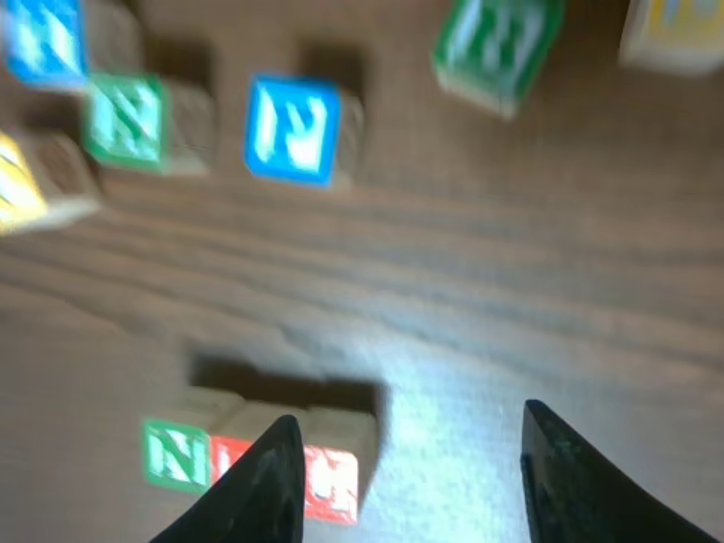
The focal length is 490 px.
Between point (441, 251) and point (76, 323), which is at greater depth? point (76, 323)
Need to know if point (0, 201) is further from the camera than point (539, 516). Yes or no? yes
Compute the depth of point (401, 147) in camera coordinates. about 18.3cm
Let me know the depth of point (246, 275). about 21.2cm
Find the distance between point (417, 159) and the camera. about 18.3cm
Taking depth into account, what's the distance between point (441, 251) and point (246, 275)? about 8.3cm
